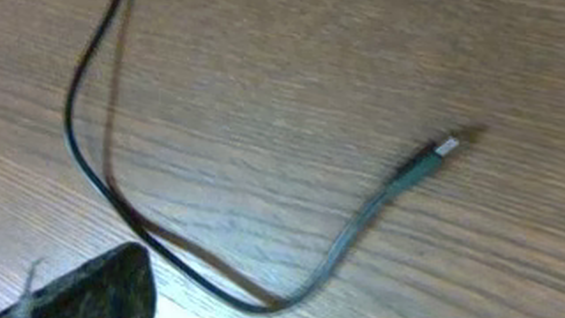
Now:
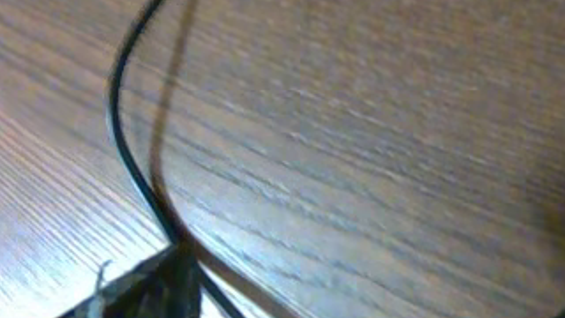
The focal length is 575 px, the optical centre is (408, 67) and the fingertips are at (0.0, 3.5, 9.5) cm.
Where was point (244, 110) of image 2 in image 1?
[162, 121]
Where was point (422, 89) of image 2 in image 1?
[270, 90]
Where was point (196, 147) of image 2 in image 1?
[133, 152]
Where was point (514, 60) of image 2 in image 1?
[321, 64]
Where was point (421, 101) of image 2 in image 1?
[270, 98]
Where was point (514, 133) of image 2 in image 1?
[326, 111]
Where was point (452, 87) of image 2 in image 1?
[288, 87]
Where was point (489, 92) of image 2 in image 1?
[309, 87]
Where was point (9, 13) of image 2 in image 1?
out of view
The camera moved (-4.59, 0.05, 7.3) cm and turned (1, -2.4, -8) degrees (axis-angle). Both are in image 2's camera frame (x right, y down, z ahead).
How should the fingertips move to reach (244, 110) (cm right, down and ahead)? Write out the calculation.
Match in image 1: (162, 121)
Lens distortion: small
Without the rotation = (162, 121) rotated by (-1, 2.4, 8) degrees = (184, 98)
Shift in x = 184 - 244 = -60 px
Pixels from centre = 184 - 408 = -224 px
Depth = (focal length * move right - pixels from centre * move ahead) / shift = (575 * (-4.59) - (-224) * 7.3) / (-60) = (-2639.25 - (-1635.2)) / (-60) = -1004.05 / (-60) = 16.7 cm
Right of the camera = (x - centre x) * depth / focal length = (244 - 408) * 16.7 / 575 = -4.8 cm
Down from the camera = (y - centre y) * depth / focal length = (110 - 67) * 16.7 / 575 = 1.2 cm
From the fingertips = (right, down, depth) - fingertips = (-4.8, 1.2, 16.7) - (0.0, 3.5, 9.5) = (-4.8, -2.3, 7.2) cm
Would closing now pinch that exact spot? no
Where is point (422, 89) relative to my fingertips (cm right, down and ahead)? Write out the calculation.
Match in image 1: (270, 90)
Lens distortion: small
Without the rotation = (270, 90) rotated by (-1, 2.4, 8) degrees = (293, 82)
Shift in x = 293 - 422 = -129 px
Pixels from centre = 293 - 408 = -115 px
Depth = (focal length * move right - pixels from centre * move ahead) / shift = (575 * (-4.59) - (-115) * 7.3) / (-129) = (-2639.25 - (-839.5)) / (-129) = -1799.75 / (-129) = 14.0 cm
Right of the camera = (x - centre x) * depth / focal length = (422 - 408) * 14.0 / 575 = 0.3 cm
Down from the camera = (y - centre y) * depth / focal length = (89 - 67) * 14.0 / 575 = 0.5 cm
From the fingertips = (right, down, depth) - fingertips = (0.3, 0.5, 14.0) - (0.0, 3.5, 9.5) = (0.3, -3.0, 4.5) cm
Would closing now pinch that exact spot? no
